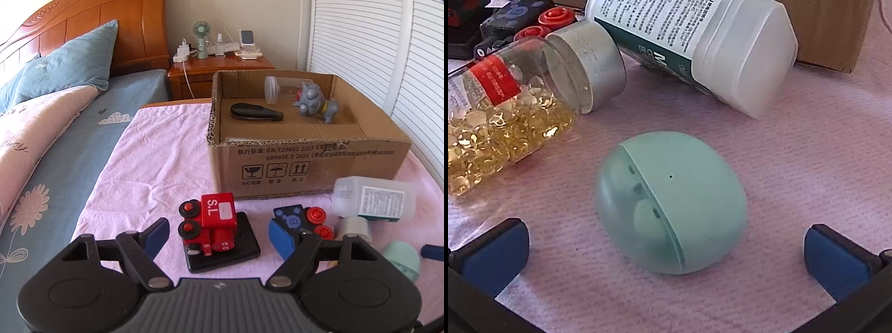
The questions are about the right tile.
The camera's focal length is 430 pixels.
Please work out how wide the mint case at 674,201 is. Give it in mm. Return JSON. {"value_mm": 48}
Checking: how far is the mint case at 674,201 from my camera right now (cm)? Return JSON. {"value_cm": 13.6}
